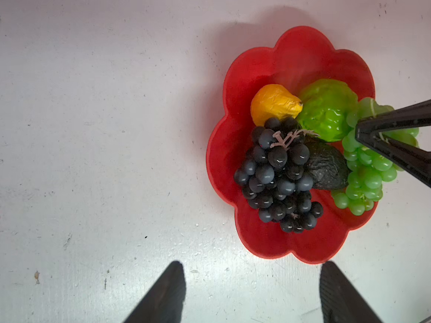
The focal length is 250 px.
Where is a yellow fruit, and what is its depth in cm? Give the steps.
Location: (273, 103)
Edge pixels: (250, 108), (297, 97)
Apparent size = √((297 − 250)² + (108 − 97)²) = 48 px
Real size ≈ 5.2 cm
Depth = focal length × real size / apparent size = 250 × 5.2 / 48 = 27.1 cm
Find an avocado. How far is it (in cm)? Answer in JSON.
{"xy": [325, 168], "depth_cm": 29.1}
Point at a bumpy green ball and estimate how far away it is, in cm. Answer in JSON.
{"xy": [327, 109], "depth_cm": 28.3}
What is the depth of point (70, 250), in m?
0.236
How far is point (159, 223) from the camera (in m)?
0.269
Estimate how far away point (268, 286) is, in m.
0.325
